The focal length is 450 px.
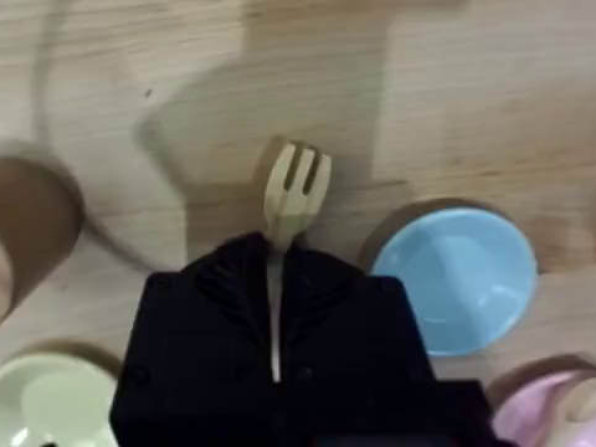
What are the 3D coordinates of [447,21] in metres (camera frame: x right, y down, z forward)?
(0.060, -0.082, 0.187)

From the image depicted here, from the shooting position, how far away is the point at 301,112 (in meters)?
0.20

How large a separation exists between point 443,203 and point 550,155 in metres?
0.05

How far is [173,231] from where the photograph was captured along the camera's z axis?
0.21 m

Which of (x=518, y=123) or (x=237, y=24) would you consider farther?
(x=518, y=123)

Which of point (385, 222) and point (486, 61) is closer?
point (486, 61)

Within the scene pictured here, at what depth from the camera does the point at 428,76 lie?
0.19 meters

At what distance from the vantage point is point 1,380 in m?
0.22

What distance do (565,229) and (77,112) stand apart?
0.755 ft

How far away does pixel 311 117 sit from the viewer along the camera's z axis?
0.20m

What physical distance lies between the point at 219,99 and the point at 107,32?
0.167ft

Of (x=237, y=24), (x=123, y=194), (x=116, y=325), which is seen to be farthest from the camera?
(x=116, y=325)

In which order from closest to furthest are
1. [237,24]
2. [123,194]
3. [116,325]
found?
[237,24]
[123,194]
[116,325]

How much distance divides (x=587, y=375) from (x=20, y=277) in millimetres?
268

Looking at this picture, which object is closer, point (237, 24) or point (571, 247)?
point (237, 24)

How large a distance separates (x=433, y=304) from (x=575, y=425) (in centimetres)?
11.0

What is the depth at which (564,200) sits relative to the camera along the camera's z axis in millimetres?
220

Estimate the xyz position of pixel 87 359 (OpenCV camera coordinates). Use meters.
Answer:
(-0.109, 0.071, 0.231)

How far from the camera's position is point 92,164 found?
0.643ft

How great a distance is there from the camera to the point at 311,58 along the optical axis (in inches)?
7.38

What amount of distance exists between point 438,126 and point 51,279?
0.637 feet

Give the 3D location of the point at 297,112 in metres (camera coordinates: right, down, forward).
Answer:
(0.000, -0.048, 0.195)

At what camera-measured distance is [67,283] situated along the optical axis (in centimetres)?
21.6
